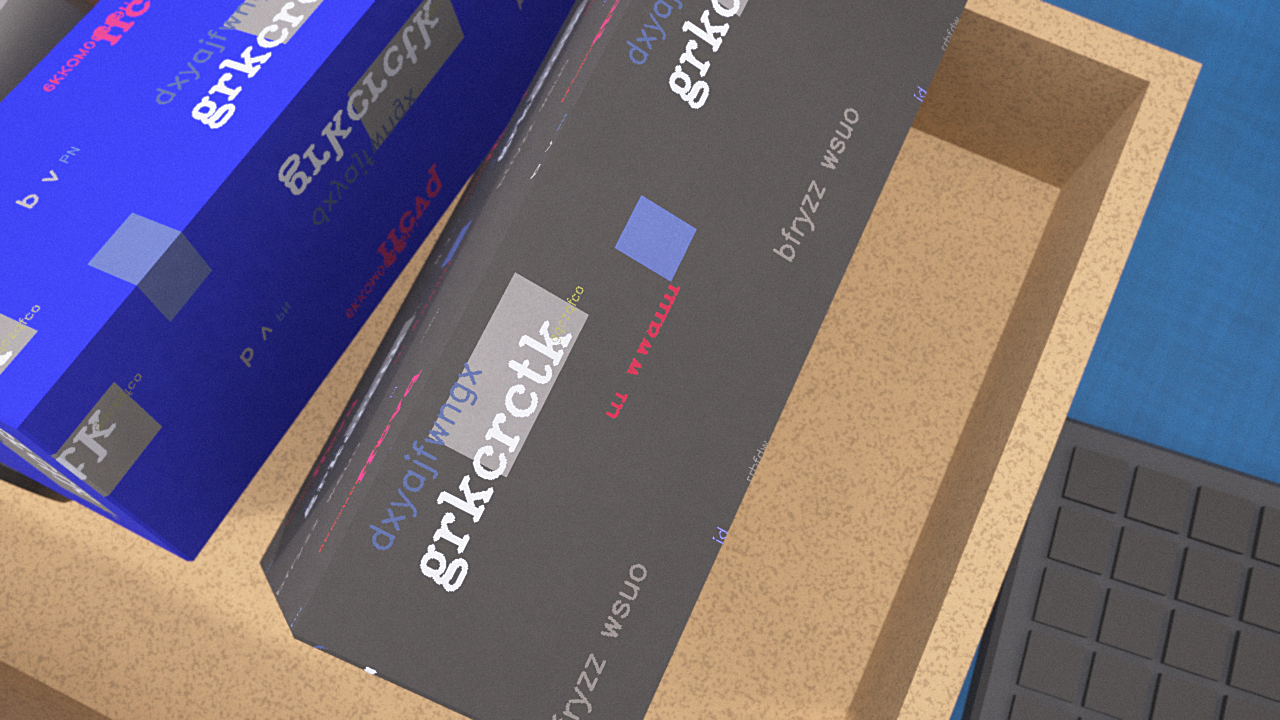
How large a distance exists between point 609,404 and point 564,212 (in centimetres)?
3.7

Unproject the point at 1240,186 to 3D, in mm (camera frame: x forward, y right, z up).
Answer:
(391, 201, 58)

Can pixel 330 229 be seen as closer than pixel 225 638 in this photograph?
Yes

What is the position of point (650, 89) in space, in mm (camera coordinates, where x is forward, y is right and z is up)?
(225, 2, 52)

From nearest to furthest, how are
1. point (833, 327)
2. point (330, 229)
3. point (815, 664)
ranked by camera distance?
point (330, 229)
point (815, 664)
point (833, 327)

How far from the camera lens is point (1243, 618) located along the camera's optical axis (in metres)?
0.34

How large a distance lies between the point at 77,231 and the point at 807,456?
21.5 centimetres

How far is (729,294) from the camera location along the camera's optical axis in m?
0.23

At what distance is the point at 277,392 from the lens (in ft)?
0.94

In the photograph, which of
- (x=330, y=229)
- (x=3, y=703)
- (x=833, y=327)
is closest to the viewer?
(x=330, y=229)

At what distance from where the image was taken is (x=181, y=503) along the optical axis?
0.27 meters

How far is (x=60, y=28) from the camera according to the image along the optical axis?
342 millimetres

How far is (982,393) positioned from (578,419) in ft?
0.61

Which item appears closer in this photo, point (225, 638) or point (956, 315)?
point (225, 638)

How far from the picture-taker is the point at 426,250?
38.3 centimetres

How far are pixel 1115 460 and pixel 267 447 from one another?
0.797 ft

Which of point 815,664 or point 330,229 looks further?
point 815,664

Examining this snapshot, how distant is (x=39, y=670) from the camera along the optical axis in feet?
1.14

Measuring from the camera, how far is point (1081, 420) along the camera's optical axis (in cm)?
37.0

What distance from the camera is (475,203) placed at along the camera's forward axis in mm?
301

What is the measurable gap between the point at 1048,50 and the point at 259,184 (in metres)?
0.21

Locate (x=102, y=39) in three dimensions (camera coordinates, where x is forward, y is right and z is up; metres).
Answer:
(0.281, -0.129, 0.077)

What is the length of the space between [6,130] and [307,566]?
132 millimetres
